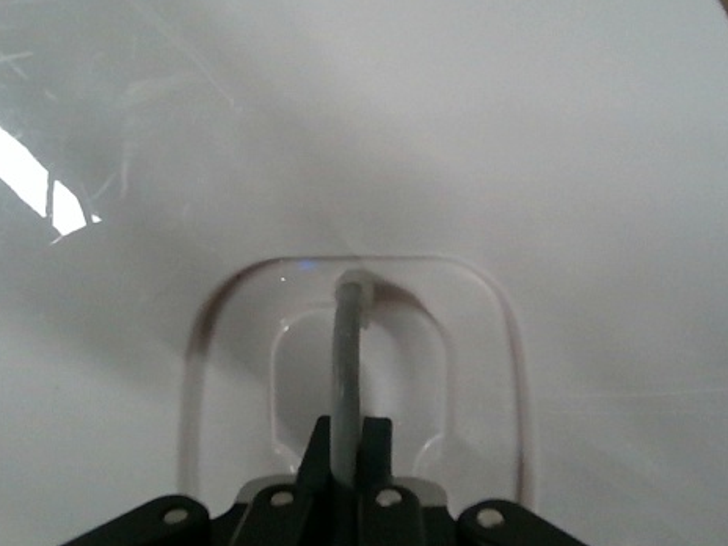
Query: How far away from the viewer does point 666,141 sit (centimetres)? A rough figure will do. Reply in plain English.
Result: The distance between the camera and point 666,141 comes out to 16 cm.
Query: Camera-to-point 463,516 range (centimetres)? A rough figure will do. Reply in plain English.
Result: Measured from the camera, point 463,516 is 11 cm away.
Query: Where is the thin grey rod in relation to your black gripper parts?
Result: The thin grey rod is between the black gripper parts at the bottom of the view.
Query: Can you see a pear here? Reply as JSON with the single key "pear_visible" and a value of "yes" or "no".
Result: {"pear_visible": "no"}
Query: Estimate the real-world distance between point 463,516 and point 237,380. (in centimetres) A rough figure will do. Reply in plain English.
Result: The actual distance between point 463,516 and point 237,380 is close to 8 cm.
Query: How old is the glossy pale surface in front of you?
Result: I can't tell how old the glossy pale surface is from this photo.
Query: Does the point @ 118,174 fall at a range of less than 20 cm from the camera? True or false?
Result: True
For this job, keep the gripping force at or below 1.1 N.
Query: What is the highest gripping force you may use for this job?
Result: The highest gripping force I may use is 1.1 N.
